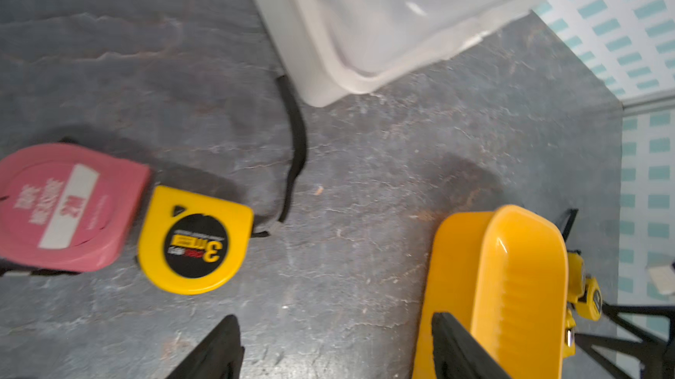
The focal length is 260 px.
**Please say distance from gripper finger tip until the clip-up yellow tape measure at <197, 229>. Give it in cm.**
10.2 centimeters.

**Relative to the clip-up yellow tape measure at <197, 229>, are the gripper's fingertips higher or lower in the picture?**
Lower.

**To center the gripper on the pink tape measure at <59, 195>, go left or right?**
Left.

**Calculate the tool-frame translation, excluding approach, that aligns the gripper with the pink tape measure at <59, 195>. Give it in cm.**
13.7 centimeters to the left and 2.5 centimeters up.

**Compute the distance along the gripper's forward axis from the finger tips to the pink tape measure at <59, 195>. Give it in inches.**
2.0 inches.

